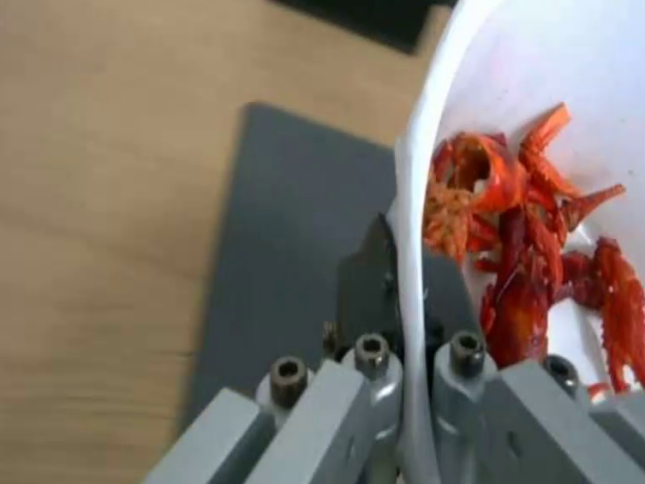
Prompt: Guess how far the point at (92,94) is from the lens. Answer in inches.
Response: 16.5 in

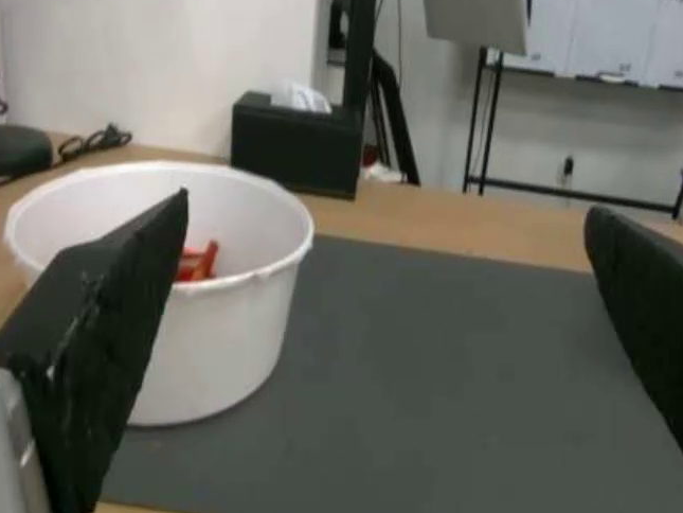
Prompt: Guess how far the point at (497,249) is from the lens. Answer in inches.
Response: 28.2 in

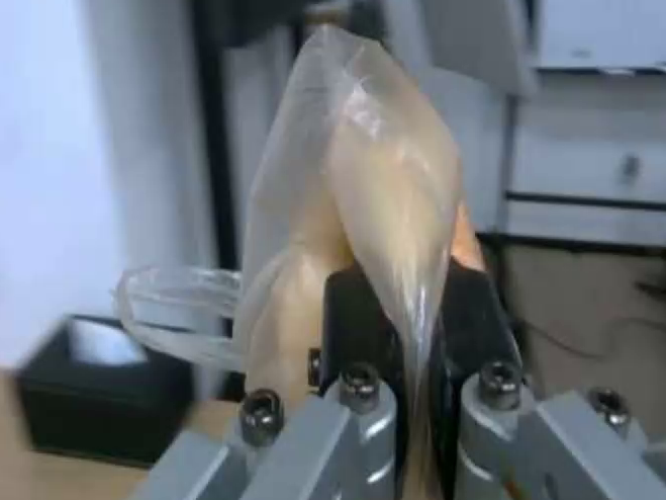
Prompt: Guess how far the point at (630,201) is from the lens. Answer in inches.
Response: 105.0 in

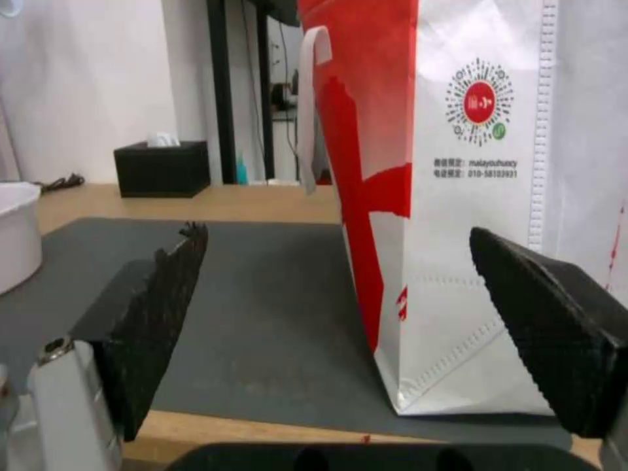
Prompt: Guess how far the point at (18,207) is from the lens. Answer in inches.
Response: 17.6 in

